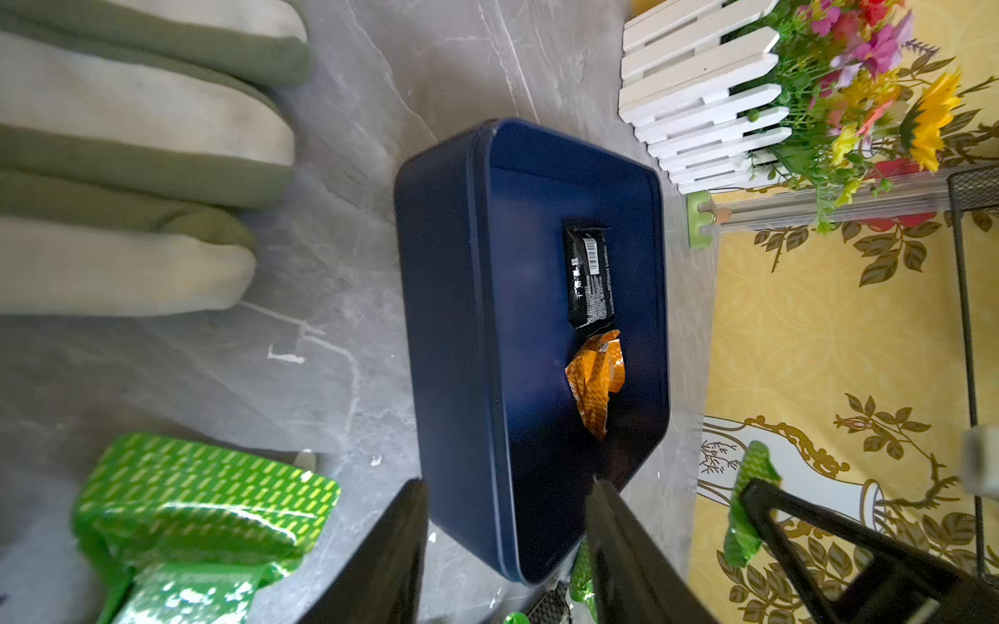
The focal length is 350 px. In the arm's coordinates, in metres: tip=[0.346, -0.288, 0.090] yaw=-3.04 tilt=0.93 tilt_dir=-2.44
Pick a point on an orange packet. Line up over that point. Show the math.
Orange packet: pixel (594, 377)
Going straight down, the gripper lands at: (359, 426)
Error right in the image ≈ 0.159 m
Error up in the image ≈ 0.000 m
Image right, in the arm's axes = (cos(yaw), sin(yaw)) = (cos(-3.04), sin(-3.04)) = (-0.995, -0.101)
Image up, in the arm's axes = (-sin(yaw), cos(yaw)) = (0.101, -0.995)
Move = error right × image right + error up × image up = 0.159 × (-0.995, -0.101) + 0.000 × (0.101, -0.995) = (-0.158, -0.016) m
New position = tip + move = (0.346, -0.288) + (-0.158, -0.016) = (0.188, -0.304) m
Length of the move = √((-0.158)² + (-0.016)²) = 0.159 m
Lined up already (within 0.02 m)? 0.159 ≥ 0.02, so no
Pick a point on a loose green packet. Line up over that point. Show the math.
Loose green packet: pixel (200, 497)
Going straight down, the gripper lands at: (359, 426)
Error right in the image ≈ -0.054 m
Error up in the image ≈ -0.008 m
Image right, in the arm's axes = (cos(yaw), sin(yaw)) = (cos(-3.04), sin(-3.04)) = (-0.995, -0.101)
Image up, in the arm's axes = (-sin(yaw), cos(yaw)) = (0.101, -0.995)
Move = error right × image right + error up × image up = -0.054 × (-0.995, -0.101) + (-0.008) × (0.101, -0.995) = (0.053, 0.013) m
New position = tip + move = (0.346, -0.288) + (0.053, 0.013) = (0.399, -0.275) m
Length of the move = √(0.053² + 0.013²) = 0.055 m
Lined up already (within 0.02 m)? 0.055 ≥ 0.02, so no
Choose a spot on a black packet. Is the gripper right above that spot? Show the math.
Black packet: pixel (590, 275)
Going straight down, the gripper lands at: (359, 426)
Error right in the image ≈ 0.167 m
Error up in the image ≈ 0.069 m
Image right, in the arm's axes = (cos(yaw), sin(yaw)) = (cos(-3.04), sin(-3.04)) = (-0.995, -0.101)
Image up, in the arm's axes = (-sin(yaw), cos(yaw)) = (0.101, -0.995)
Move = error right × image right + error up × image up = 0.167 × (-0.995, -0.101) + 0.069 × (0.101, -0.995) = (-0.159, -0.086) m
New position = tip + move = (0.346, -0.288) + (-0.159, -0.086) = (0.187, -0.374) m
Length of the move = √((-0.159)² + (-0.086)²) = 0.181 m
Lined up (within 0.02 m)? 0.181 ≥ 0.02, so no
